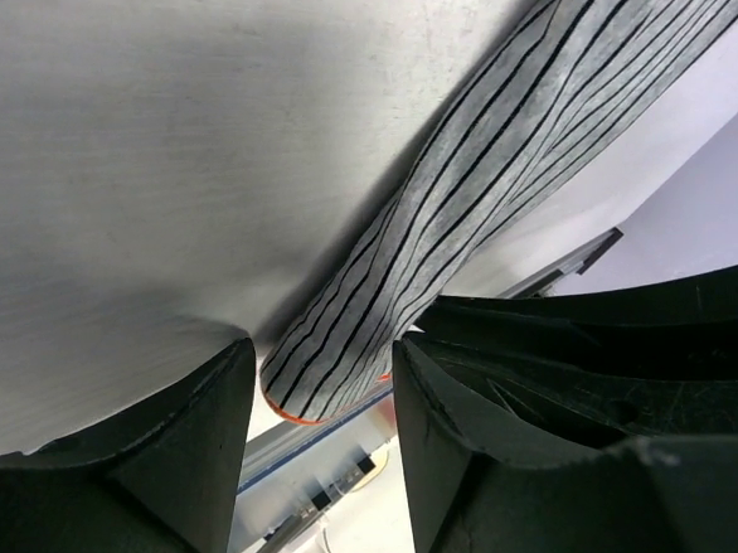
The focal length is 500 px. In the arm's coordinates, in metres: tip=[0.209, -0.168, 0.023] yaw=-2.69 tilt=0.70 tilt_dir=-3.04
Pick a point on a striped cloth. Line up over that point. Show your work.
Striped cloth: pixel (596, 51)
Spot straight below the gripper: (323, 347)
Error right in the picture ≈ 0.080 m
Error up in the picture ≈ 0.064 m
Picture right, in the arm's axes = (cos(yaw), sin(yaw)) = (cos(-2.69), sin(-2.69)) = (-0.900, -0.436)
Picture up, in the arm's axes = (-sin(yaw), cos(yaw)) = (0.436, -0.900)
Move = error right · picture right + error up · picture up = 0.080 · (-0.900, -0.436) + 0.064 · (0.436, -0.900) = (-0.044, -0.092) m
Goal = tip + move = (0.209, -0.168) + (-0.044, -0.092) = (0.165, -0.260) m
Distance to move = √((-0.044)² + (-0.092)²) = 0.102 m
Lined up before moving (within 0.02 m)? 0.102 ≥ 0.02, so no
